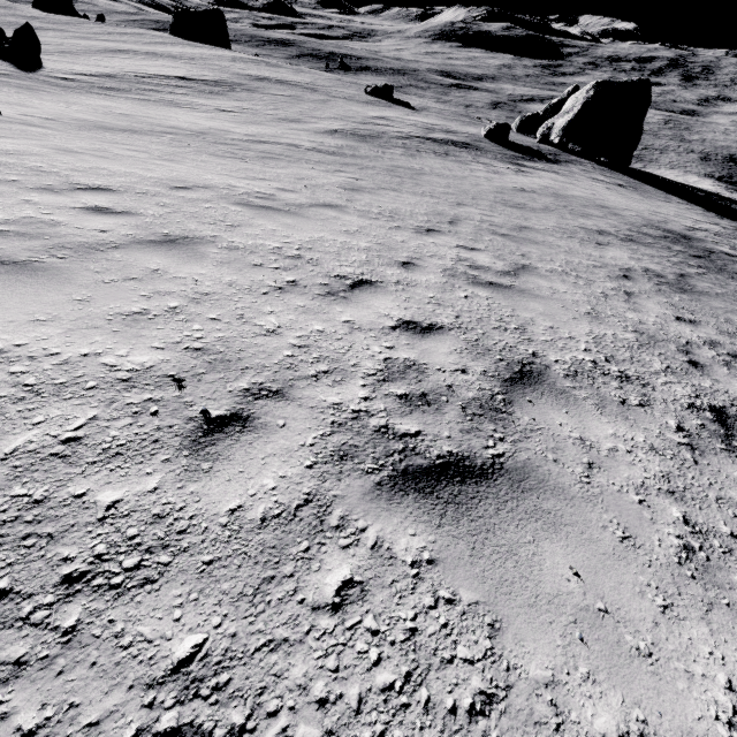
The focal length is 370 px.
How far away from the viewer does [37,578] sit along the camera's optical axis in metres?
1.32

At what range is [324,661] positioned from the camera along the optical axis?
52.8 inches

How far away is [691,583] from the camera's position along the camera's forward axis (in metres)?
2.06

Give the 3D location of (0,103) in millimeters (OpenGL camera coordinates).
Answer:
(-12051, 8694, -12070)

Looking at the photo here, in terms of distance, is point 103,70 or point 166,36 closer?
point 103,70

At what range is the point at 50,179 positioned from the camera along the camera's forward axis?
5.16m

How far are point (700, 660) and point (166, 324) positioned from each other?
374 cm

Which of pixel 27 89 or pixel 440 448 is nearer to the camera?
pixel 440 448

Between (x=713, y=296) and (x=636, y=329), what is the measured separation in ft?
16.6

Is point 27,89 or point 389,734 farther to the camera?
point 27,89

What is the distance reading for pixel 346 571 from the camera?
1621 mm

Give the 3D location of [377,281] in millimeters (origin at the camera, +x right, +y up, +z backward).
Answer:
(110, 1111, -4707)

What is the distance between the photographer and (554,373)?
3770mm

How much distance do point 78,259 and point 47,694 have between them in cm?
350

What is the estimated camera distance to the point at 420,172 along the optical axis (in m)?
14.6

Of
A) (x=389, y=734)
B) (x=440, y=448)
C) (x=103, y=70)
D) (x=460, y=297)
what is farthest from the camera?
(x=103, y=70)

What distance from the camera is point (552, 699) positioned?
143 centimetres

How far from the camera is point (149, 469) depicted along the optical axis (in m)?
1.78

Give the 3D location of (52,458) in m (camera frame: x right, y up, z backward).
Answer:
(-1.46, -0.42, -1.70)

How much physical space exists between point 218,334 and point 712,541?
3732mm

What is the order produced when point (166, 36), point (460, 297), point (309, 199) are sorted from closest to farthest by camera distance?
point (460, 297) → point (309, 199) → point (166, 36)

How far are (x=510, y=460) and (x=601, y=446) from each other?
3.19 feet

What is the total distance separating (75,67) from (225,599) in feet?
127
